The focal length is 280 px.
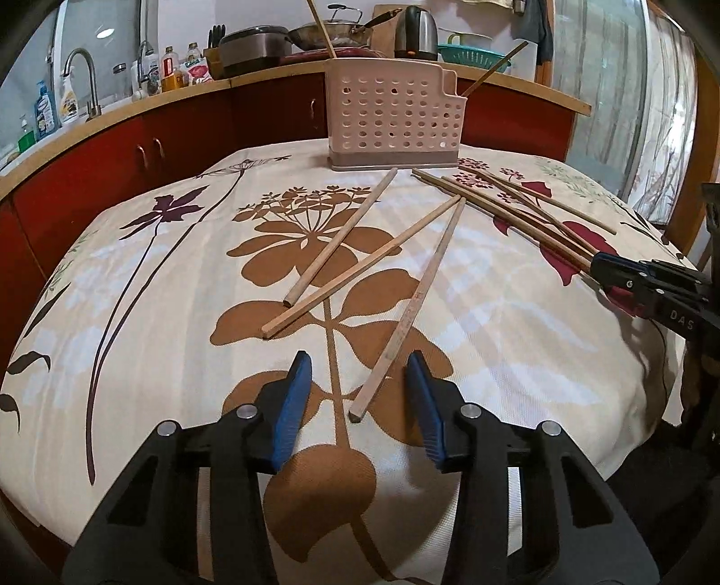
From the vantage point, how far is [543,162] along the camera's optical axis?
459mm

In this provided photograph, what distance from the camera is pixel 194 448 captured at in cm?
6.0

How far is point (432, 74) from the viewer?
0.251 metres

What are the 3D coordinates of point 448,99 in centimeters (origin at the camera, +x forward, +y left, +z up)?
(28.0, -11.3, 24.5)

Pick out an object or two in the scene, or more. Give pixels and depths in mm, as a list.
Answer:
- perforated pink utensil holder (392, 122): 291 mm
- floral tablecloth (149, 342): 133 mm
- counter (189, 90): 534 mm

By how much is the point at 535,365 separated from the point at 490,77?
73.6 centimetres

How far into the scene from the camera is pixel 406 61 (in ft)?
0.768

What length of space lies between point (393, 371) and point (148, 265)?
21.8cm

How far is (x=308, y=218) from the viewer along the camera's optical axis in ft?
0.768

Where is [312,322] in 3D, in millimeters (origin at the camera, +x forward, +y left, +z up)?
(150, 26, -17)

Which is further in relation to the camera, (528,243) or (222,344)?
(528,243)

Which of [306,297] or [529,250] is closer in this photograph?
[306,297]

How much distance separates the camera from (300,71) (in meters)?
0.618

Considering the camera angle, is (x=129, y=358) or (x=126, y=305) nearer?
(x=129, y=358)

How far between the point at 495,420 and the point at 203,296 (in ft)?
0.576

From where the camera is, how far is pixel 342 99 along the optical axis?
262 mm

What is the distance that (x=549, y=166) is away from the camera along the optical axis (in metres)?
0.443

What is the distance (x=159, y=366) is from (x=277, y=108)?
887 mm
